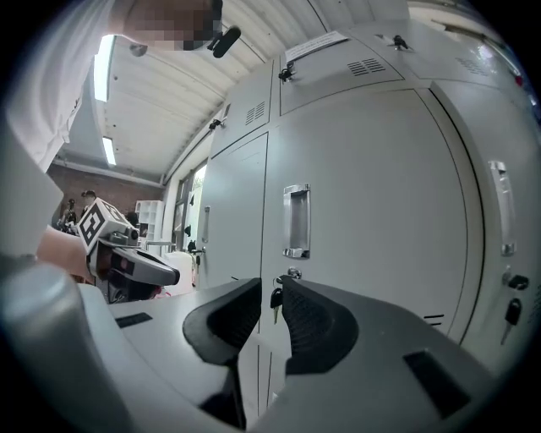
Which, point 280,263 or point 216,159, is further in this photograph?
point 216,159

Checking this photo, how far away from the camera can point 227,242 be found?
281mm

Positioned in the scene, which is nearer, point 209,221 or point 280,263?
point 280,263

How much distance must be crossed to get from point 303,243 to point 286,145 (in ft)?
0.584

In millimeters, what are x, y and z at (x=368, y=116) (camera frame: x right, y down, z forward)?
(145, -149, 133)

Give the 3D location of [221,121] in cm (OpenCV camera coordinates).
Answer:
(-20.0, -37.9, 42.3)

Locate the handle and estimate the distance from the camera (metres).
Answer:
(296, 221), 0.186 metres

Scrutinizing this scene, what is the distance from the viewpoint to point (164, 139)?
1.829m

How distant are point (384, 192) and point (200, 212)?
0.455 metres

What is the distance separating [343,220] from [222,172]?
327 mm

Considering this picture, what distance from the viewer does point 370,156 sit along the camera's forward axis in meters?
0.132

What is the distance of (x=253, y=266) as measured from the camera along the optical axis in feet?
0.741

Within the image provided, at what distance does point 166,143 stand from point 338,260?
3234 millimetres

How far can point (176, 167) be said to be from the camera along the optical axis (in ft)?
8.603

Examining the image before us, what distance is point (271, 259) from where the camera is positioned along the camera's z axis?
204 mm

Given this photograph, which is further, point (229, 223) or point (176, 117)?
point (176, 117)

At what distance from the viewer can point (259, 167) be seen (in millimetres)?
252

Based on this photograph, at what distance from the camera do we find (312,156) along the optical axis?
0.604 ft
